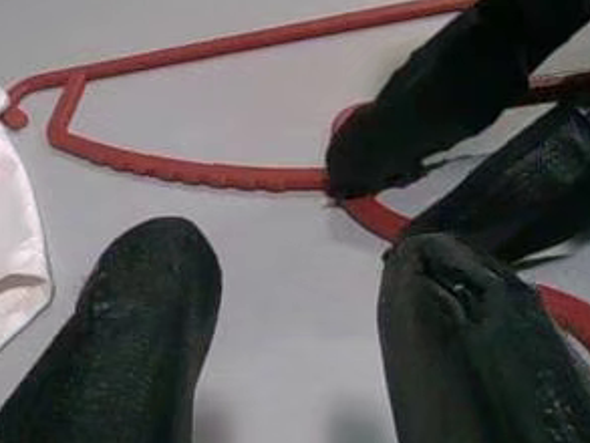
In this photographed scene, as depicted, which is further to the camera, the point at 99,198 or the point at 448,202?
the point at 99,198

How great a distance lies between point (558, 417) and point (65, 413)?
0.04 m

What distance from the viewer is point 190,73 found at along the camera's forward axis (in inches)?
11.68

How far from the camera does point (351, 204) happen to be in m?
0.22

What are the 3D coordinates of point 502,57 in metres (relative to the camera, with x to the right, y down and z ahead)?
(0.054, -0.043, 0.217)

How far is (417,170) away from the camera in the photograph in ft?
0.74

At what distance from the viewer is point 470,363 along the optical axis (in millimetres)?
72

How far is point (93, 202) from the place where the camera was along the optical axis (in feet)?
0.85

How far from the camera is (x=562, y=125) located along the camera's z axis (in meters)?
0.18

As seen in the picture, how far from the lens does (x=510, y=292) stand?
80 millimetres

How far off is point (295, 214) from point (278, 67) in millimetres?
74

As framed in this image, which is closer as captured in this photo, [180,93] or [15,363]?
[15,363]

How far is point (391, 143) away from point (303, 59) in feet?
0.25

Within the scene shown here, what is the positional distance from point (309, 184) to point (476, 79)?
5.3 cm

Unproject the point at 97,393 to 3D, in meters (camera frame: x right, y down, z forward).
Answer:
(-0.016, 0.014, 0.065)

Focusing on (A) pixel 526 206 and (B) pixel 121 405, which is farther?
(A) pixel 526 206

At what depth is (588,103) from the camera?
6.99 inches

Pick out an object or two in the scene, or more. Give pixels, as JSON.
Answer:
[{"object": "hanger", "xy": [236, 168]}]
